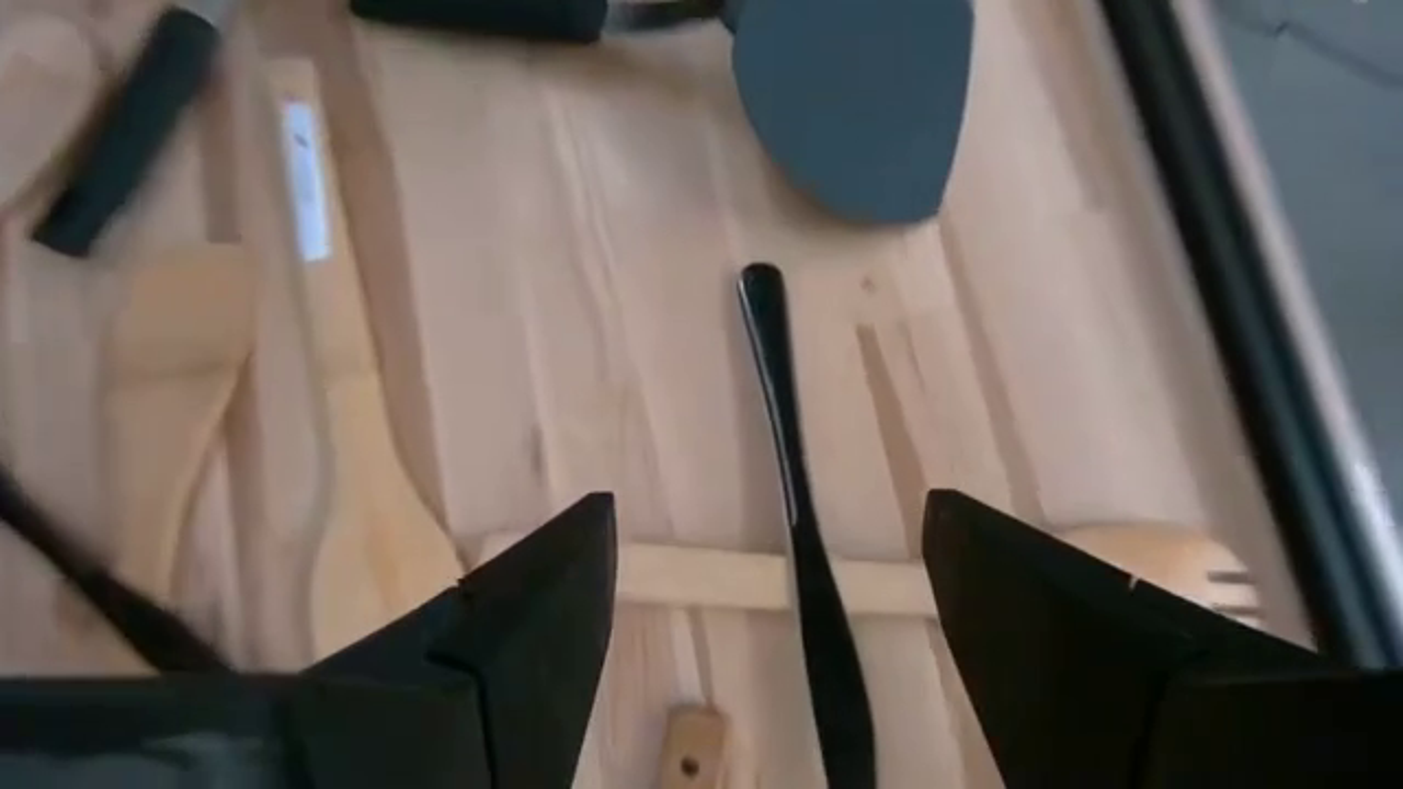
> Reading the photo left to right like a line of English text, do you come to the dark handle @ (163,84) after or before the photo's centre?
before
> Scanning the photo from top to bottom, do you reach the wooden utensil @ (183,325) before the dark handle?
no
> Which way does the black utensil @ (829,649) slide in the picture if it's pulled toward the dark handle, right or left?
left
> Moving a pointer leftward across the image, is the black utensil @ (829,649) reached after the wooden utensil @ (183,325)?
no
> With y growing downward, would a filter keeping objects whose y is smaller than the y of the black utensil @ (829,649) keep the dark handle?
yes
> Would tapping the wooden utensil @ (183,325) from the right move it closer to the middle of the image?
no
